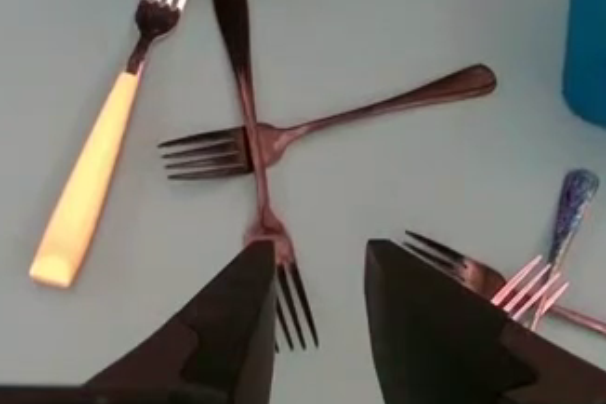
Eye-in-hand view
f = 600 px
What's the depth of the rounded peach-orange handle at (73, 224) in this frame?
10.6 inches
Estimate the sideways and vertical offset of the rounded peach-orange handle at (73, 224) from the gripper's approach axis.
Left: 3.7 inches; down: 2.5 inches
